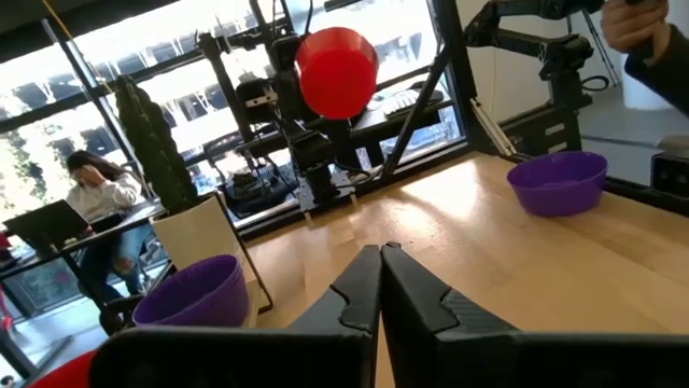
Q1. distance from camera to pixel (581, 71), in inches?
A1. 30.1 inches

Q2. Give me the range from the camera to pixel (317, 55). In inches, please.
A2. 20.2 inches

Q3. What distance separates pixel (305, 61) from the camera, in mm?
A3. 519 millimetres

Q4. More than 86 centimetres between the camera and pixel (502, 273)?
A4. No

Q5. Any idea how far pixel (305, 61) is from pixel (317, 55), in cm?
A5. 2.1 centimetres

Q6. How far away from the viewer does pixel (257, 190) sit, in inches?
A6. 102.8 inches

